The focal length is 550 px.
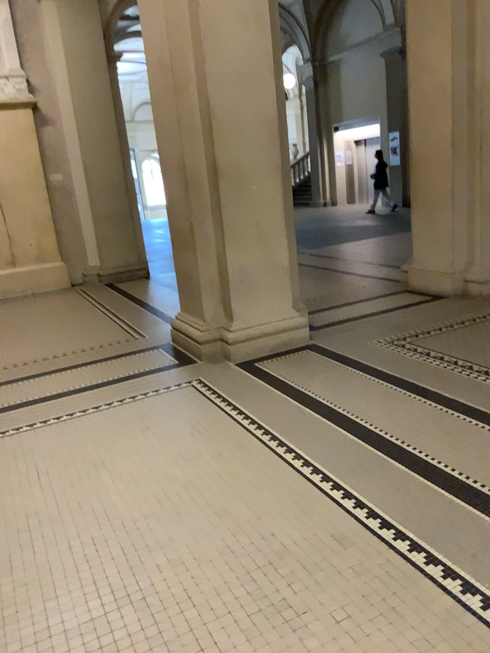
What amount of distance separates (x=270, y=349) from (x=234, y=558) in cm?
235

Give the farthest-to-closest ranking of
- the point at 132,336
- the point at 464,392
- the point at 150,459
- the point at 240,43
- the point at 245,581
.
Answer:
the point at 132,336, the point at 240,43, the point at 464,392, the point at 150,459, the point at 245,581

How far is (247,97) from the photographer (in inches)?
153

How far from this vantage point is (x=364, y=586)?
1.80 m

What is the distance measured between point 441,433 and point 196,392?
5.13 ft

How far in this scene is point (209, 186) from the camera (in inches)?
156

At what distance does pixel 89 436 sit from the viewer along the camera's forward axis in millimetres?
3119

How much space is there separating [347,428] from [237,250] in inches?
69.1

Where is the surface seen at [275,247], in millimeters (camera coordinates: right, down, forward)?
(232, -605, 4277)

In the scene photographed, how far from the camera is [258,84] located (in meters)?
3.90

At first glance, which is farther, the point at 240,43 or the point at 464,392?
the point at 240,43

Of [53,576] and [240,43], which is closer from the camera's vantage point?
[53,576]

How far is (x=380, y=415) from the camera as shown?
9.78ft

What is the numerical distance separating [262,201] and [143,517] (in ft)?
8.49

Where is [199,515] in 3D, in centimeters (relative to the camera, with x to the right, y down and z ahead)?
(-20, 80, 228)

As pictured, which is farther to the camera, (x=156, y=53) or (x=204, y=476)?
(x=156, y=53)

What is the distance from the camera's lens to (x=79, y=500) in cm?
248

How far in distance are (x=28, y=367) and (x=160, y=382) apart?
1.36 metres

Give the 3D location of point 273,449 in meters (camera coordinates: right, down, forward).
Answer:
(0.14, 0.63, 2.75)

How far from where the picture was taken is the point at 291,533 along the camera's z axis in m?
2.11

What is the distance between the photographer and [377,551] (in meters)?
1.96

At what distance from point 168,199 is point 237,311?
3.39ft

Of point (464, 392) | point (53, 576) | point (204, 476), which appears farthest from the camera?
point (464, 392)
